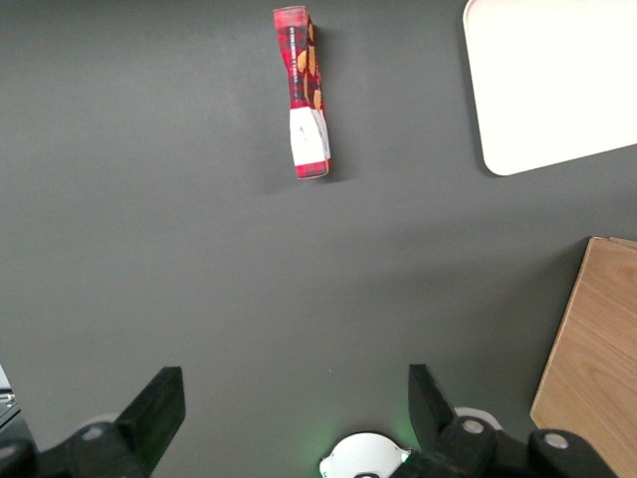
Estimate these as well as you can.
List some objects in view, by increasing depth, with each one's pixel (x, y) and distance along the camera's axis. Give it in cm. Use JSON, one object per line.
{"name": "red plaid snack package", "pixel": [296, 31], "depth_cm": 46.9}
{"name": "white tray", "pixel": [553, 81], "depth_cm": 57.2}

